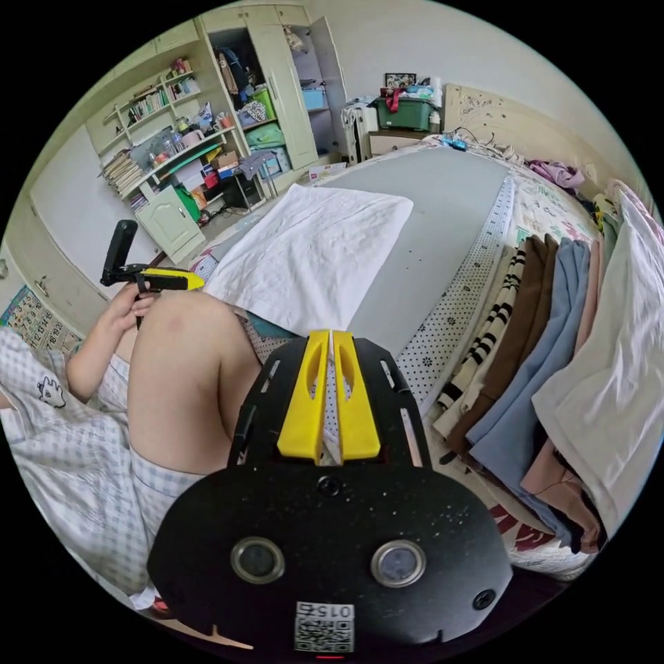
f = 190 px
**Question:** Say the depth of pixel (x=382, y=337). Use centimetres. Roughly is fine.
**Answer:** Approximately 33 centimetres

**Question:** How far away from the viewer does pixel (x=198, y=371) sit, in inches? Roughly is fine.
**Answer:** Approximately 12 inches

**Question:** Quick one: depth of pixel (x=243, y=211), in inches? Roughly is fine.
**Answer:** Approximately 99 inches

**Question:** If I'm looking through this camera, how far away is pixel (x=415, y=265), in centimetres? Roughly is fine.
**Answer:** Approximately 39 centimetres

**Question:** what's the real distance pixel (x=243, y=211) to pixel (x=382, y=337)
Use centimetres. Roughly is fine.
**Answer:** Approximately 329 centimetres

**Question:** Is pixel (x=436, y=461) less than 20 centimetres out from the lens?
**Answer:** Nope

